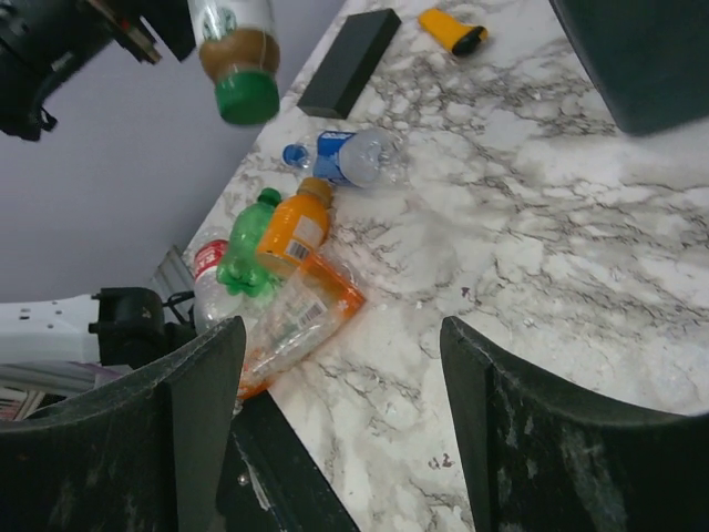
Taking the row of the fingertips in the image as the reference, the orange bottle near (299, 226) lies above it.
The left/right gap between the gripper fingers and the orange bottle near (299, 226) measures 5.7 cm to the left.
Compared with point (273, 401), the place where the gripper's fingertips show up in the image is higher.
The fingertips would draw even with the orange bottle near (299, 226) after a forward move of 26.4 cm.
